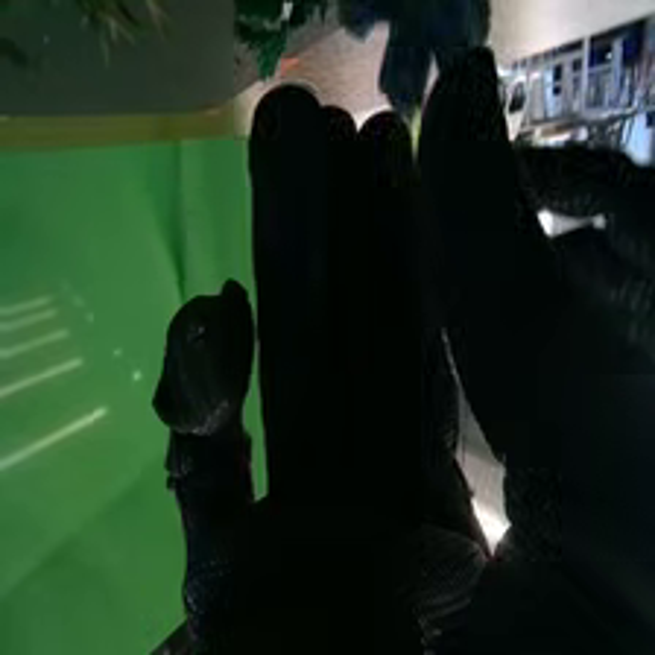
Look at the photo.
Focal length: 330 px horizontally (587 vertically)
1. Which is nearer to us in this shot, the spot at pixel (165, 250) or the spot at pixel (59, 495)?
The spot at pixel (59, 495) is closer.
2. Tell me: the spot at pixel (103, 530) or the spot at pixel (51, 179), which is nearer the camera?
The spot at pixel (51, 179) is nearer.
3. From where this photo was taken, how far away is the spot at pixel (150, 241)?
It's 117.1 cm away.
